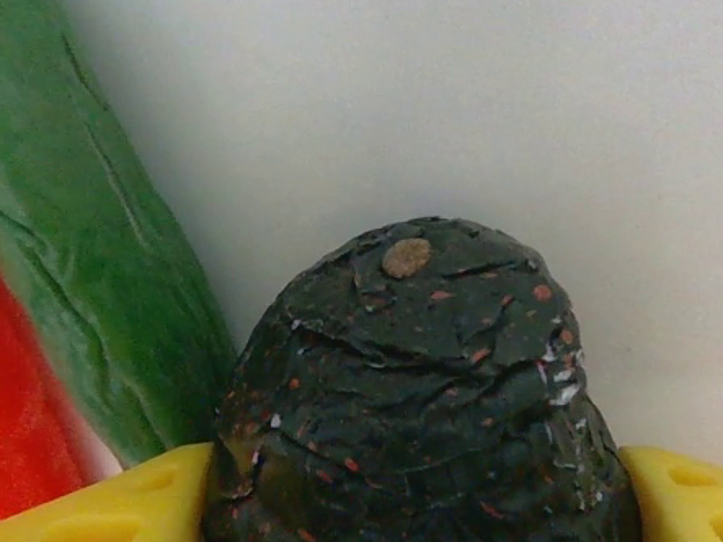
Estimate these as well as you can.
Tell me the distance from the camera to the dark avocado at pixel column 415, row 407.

69 mm

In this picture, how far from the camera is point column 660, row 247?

96 mm

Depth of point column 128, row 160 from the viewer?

92 mm

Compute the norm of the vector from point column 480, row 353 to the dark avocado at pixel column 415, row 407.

9 mm

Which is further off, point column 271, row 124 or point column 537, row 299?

point column 271, row 124

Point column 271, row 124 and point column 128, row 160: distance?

21 mm

